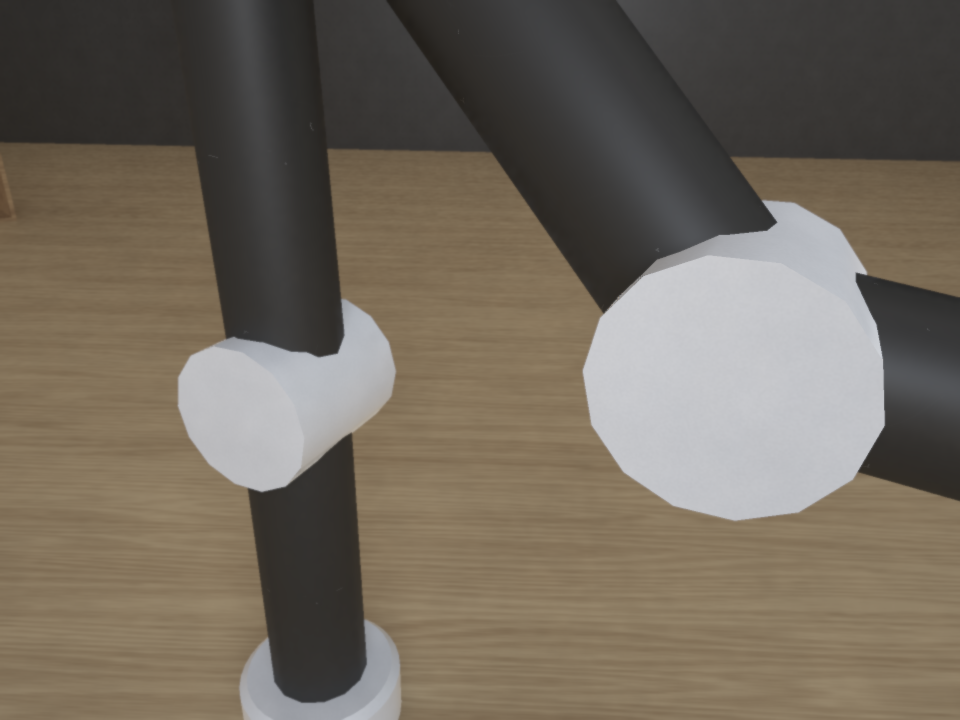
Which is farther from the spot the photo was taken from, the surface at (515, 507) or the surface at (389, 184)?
the surface at (389, 184)
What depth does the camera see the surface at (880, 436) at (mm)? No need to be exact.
159 mm
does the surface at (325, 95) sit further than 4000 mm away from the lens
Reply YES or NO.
NO
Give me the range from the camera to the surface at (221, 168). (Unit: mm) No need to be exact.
249 mm
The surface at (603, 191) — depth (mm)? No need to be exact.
166 mm
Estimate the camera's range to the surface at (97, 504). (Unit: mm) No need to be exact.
555 mm
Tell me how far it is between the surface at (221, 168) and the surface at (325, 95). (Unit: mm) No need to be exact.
2364 mm
